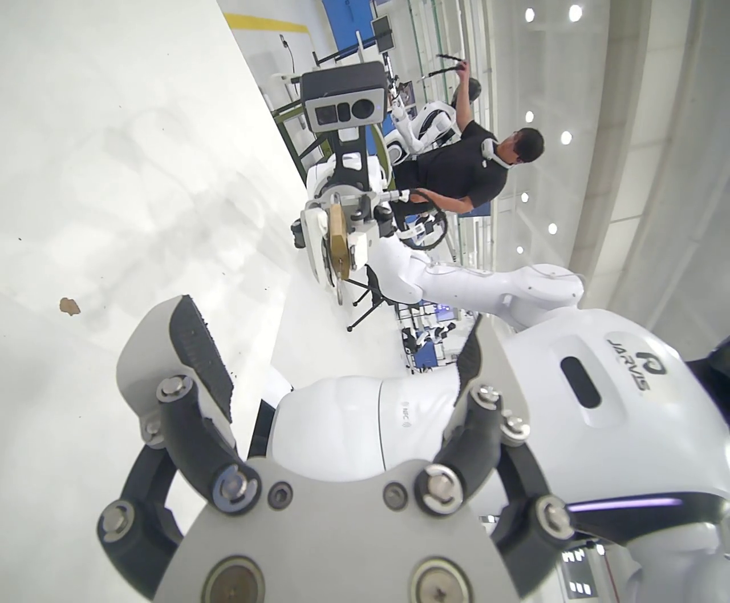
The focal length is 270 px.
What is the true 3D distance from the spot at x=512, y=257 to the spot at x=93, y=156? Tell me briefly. That's roughly 654 cm.
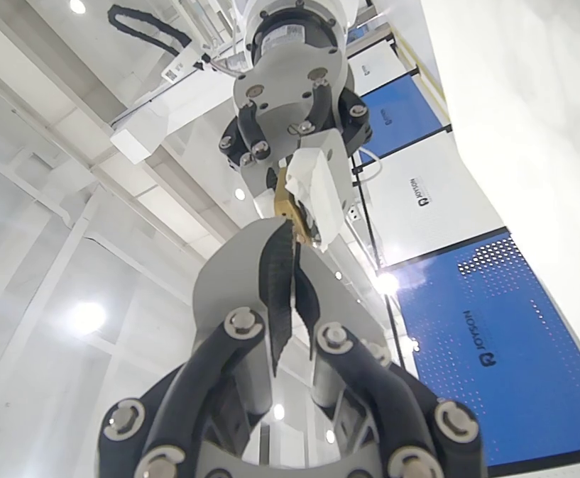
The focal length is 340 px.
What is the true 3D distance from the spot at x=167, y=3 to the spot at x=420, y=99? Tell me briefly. That's roughly 400 cm.
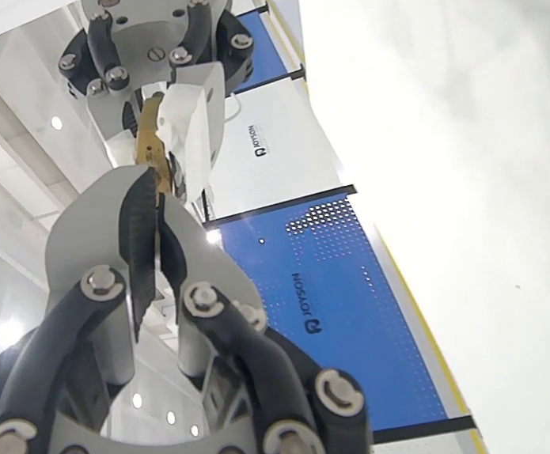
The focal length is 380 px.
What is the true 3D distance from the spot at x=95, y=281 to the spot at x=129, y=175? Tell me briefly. That's roughly 4 cm.
